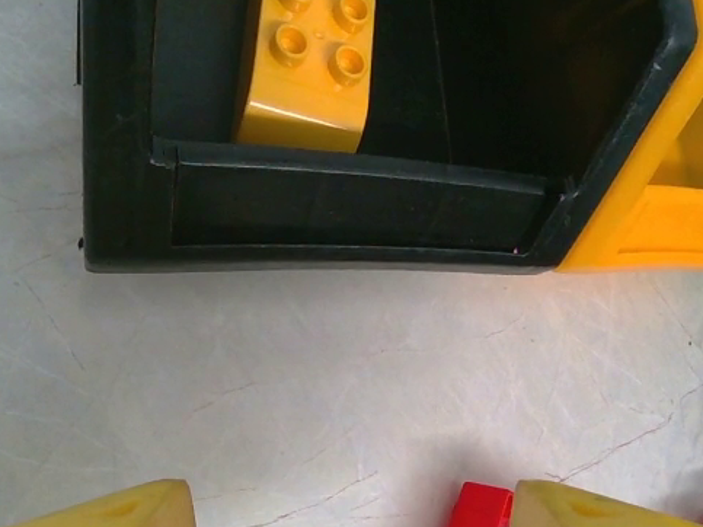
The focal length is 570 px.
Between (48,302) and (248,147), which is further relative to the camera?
(48,302)

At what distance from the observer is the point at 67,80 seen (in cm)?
14.2

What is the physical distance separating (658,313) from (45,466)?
0.704ft

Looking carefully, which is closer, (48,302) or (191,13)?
(48,302)

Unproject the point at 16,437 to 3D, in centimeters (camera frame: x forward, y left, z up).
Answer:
(12.1, 7.3, -3.8)

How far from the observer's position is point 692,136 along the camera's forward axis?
24.3 centimetres

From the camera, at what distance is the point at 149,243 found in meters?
0.104

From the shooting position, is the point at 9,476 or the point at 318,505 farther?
the point at 318,505

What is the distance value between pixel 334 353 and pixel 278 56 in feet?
0.256

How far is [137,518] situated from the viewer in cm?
7.3

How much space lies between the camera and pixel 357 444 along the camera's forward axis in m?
0.155

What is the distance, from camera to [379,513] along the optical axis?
0.154 meters

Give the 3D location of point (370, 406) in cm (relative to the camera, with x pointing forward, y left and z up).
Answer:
(15.9, -0.5, -4.1)

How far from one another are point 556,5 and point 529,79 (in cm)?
1.9

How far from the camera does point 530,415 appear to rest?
0.604 feet

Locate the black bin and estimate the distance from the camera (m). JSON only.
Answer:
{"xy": [357, 216], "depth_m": 0.121}

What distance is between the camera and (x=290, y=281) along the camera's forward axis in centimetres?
15.7

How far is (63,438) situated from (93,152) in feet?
0.229
